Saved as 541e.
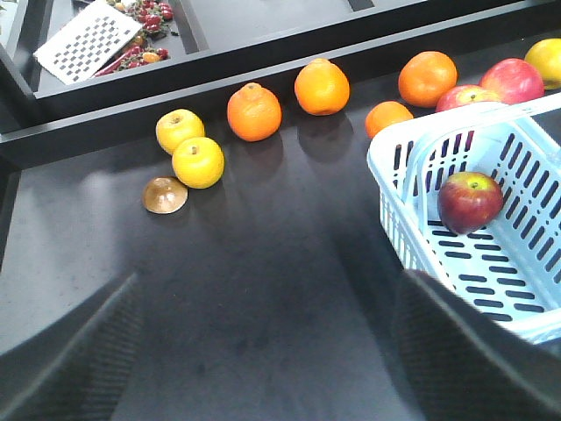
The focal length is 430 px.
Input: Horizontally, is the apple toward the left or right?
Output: Right
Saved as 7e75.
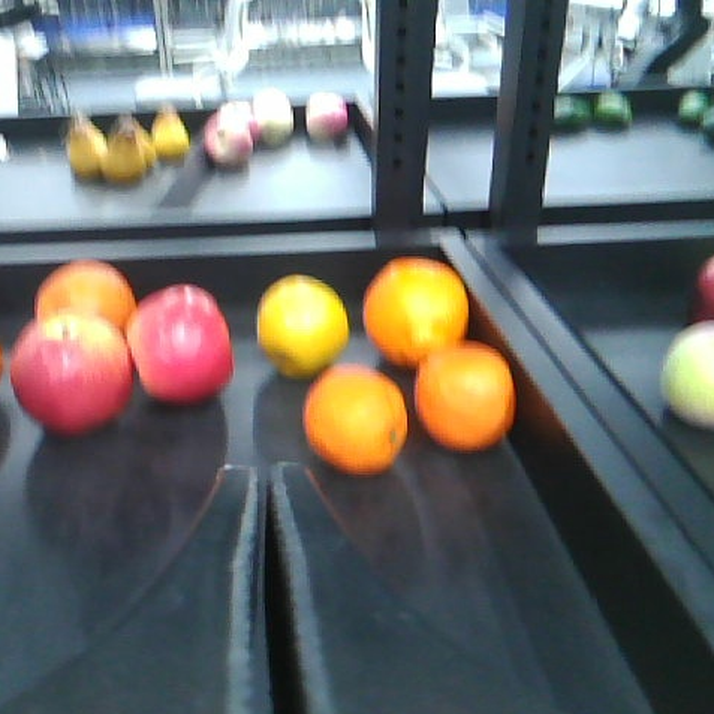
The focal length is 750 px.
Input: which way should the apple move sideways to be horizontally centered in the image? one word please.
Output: Right
